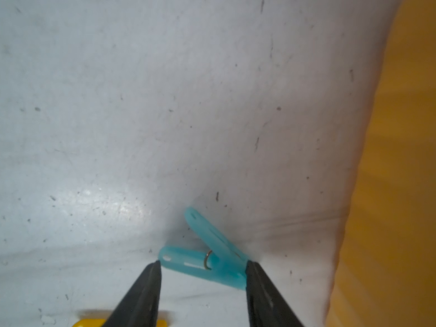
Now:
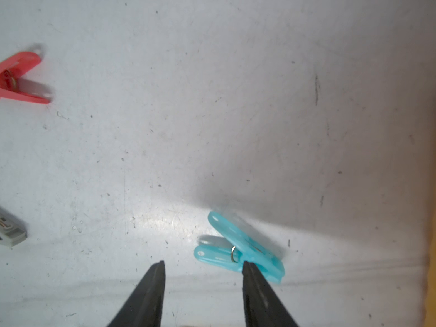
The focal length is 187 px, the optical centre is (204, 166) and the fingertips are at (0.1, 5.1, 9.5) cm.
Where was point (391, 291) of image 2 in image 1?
[311, 246]
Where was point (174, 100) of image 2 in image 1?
out of view
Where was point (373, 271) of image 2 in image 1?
[298, 226]
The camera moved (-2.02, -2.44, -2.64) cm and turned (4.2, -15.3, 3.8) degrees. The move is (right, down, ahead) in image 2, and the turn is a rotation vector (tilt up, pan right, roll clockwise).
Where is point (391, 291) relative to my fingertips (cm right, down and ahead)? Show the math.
Match in image 1: (311, 246)
Lens distortion: small, but non-square pixels can throw off triangulation
Depth ≈ 11.1 cm
Right of the camera ≈ 11.1 cm
Down from the camera ≈ 6.9 cm
Offset = (right, down, depth) − fingertips = (11.1, 6.9, 11.1) − (0.1, 5.1, 9.5) = (11.0, 1.8, 1.6) cm
Would the fingertips close on that exact spot? no
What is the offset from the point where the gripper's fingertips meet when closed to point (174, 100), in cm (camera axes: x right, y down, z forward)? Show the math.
Match in image 1: out of view, so can't triangulate
Depth ≈ 11.4 cm
Right of the camera ≈ -1.8 cm
Down from the camera ≈ -3.8 cm
Offset = (right, down, depth) − fingertips = (-1.8, -3.8, 11.4) − (0.1, 5.1, 9.5) = (-1.9, -8.9, 1.9) cm
Would the fingertips close on that exact spot? no
